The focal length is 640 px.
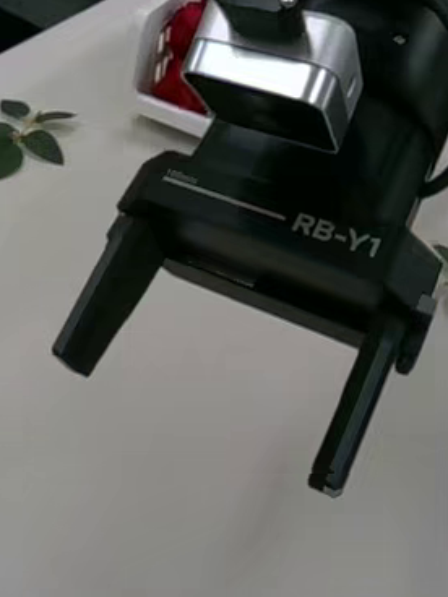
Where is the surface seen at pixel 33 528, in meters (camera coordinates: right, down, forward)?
(-0.117, 0.141, 0.392)

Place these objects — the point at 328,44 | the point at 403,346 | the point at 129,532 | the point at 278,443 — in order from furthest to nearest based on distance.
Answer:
the point at 278,443 → the point at 129,532 → the point at 403,346 → the point at 328,44

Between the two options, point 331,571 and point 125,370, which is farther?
point 125,370

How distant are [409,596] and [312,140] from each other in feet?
1.128

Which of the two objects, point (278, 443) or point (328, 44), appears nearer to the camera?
point (328, 44)

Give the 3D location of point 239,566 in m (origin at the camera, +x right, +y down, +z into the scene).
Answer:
(0.009, 0.169, 0.408)

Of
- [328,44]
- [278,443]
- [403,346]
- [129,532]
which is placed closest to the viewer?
[328,44]

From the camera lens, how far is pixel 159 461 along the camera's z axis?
0.446 m

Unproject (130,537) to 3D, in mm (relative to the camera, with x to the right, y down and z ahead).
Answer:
(-59, 150, 403)

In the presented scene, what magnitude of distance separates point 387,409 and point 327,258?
35.3cm

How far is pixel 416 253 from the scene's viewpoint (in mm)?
215

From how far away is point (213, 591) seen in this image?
0.394 m

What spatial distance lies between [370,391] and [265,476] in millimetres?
276

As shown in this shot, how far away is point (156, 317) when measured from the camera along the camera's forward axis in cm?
54.1

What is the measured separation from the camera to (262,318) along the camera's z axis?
1.873 ft

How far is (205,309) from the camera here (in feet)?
1.844

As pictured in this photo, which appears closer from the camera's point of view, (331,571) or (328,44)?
(328,44)

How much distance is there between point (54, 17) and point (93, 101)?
1.684 m

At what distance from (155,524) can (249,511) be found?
0.214ft

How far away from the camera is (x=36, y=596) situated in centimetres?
36.6

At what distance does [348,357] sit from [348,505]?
14.2 centimetres

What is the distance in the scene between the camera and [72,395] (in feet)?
1.528

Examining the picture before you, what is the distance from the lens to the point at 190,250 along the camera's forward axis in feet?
0.785
